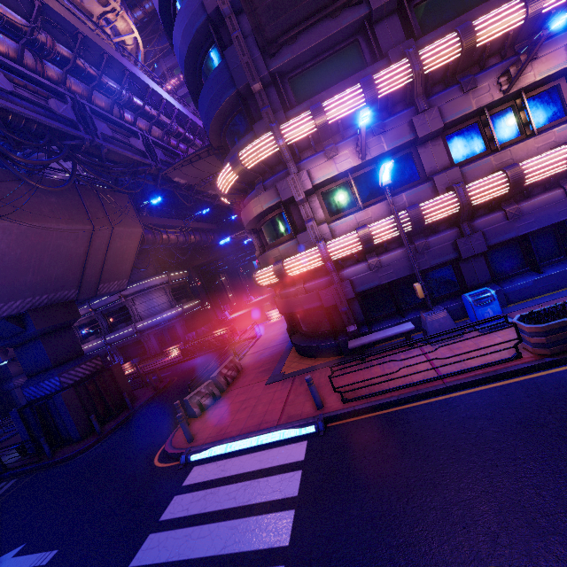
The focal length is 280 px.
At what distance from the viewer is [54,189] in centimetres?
1232

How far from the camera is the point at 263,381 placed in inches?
506

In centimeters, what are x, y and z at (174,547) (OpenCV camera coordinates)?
(-236, 569, 612)

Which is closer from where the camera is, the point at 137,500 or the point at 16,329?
the point at 137,500

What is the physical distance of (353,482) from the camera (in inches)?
233

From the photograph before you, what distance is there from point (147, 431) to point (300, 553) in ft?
34.7

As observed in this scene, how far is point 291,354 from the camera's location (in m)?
15.0

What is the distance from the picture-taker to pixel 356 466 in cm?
630

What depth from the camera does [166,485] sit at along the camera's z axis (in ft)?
27.5

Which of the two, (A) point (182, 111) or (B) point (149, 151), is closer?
(B) point (149, 151)

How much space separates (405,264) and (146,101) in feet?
63.3

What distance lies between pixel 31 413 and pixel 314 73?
867 inches

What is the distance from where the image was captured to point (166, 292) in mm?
36750

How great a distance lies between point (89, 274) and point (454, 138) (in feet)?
68.2

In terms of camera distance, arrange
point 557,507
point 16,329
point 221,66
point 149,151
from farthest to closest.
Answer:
point 149,151 → point 16,329 → point 221,66 → point 557,507

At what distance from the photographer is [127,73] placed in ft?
54.2

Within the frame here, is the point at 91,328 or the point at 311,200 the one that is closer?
the point at 311,200

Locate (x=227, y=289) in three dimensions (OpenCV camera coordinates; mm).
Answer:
(-10170, 1041, 51250)

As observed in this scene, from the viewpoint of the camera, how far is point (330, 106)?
10023 millimetres

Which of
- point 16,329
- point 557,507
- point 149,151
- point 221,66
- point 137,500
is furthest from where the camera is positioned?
point 149,151

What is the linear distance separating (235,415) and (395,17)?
1578 centimetres

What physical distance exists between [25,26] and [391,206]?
625 inches

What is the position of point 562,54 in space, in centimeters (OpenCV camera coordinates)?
(902, -742, 918)
